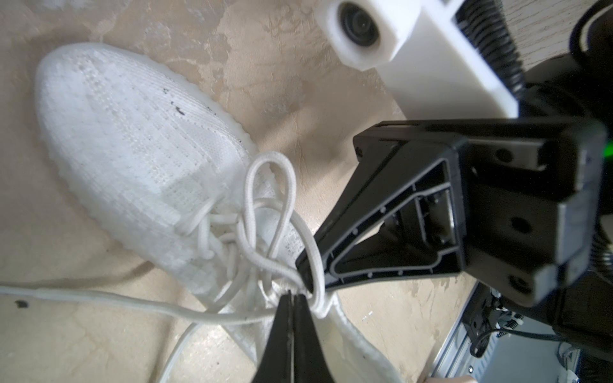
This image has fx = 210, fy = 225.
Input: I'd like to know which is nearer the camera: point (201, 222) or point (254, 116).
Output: point (201, 222)
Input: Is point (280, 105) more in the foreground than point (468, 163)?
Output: nope
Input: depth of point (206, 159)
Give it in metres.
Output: 0.123 m
